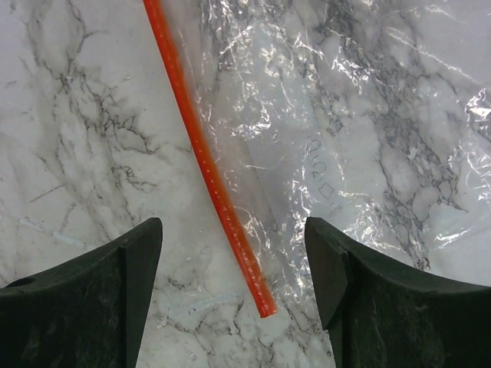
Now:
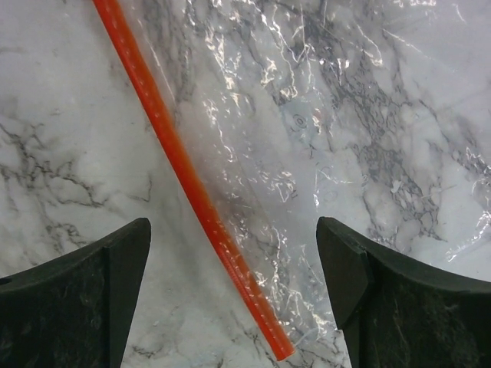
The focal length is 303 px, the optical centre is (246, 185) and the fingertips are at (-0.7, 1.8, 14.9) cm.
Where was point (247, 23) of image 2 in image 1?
[277, 7]
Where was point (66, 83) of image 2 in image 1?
[136, 56]
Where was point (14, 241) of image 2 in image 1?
[87, 177]
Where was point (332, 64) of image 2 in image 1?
[352, 40]
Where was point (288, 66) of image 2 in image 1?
[312, 42]
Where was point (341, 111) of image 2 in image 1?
[359, 82]
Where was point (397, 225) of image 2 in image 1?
[413, 190]
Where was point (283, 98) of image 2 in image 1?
[307, 70]
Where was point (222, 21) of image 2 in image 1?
[256, 6]
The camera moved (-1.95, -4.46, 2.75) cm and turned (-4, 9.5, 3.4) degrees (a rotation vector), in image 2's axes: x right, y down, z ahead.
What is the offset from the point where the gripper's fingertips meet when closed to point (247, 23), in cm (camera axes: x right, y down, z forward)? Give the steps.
Match in image 1: (277, 7)
Lens distortion: small
Without the rotation = (277, 7) rotated by (4, -9.5, -3.4) degrees = (215, -23)
Shift in y = -23 - 23 = -46 px
Pixels from centre = -23 - 185 = -208 px
Depth = (focal length * move down - pixels from centre * move ahead) / shift = (303 * (-4.46) - (-208) * 2.75) / (-46) = (-1351.38 - (-572)) / (-46) = -779.38 / (-46) = 16.9 cm
Right of the camera = (x - centre x) * depth / focal length = (247 - 246) * 16.9 / 303 = 0.1 cm
Down from the camera = (y - centre y) * depth / focal length = (23 - 185) * 16.9 / 303 = -9.0 cm
Offset = (right, down, depth) - fingertips = (0.1, -9.0, 16.9) - (-0.7, 1.8, 14.9) = (0.8, -10.8, 2.0) cm
If I closed now, would that point be between the fingertips? no
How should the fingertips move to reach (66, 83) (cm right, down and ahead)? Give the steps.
Match in image 1: (136, 56)
Lens distortion: small
Without the rotation = (136, 56) rotated by (4, -9.5, -3.4) degrees = (60, 27)
Shift in y = 27 - 83 = -56 px
Pixels from centre = 27 - 185 = -158 px
Depth = (focal length * move down - pixels from centre * move ahead) / shift = (303 * (-4.46) - (-158) * 2.75) / (-56) = (-1351.38 - (-434.5)) / (-56) = -916.88 / (-56) = 16.4 cm
Right of the camera: about -9.9 cm
Down from the camera: about -5.6 cm
Offset = (right, down, depth) - fingertips = (-9.9, -5.6, 16.4) - (-0.7, 1.8, 14.9) = (-9.2, -7.4, 1.5) cm
If I closed now, would that point be between the fingertips? no
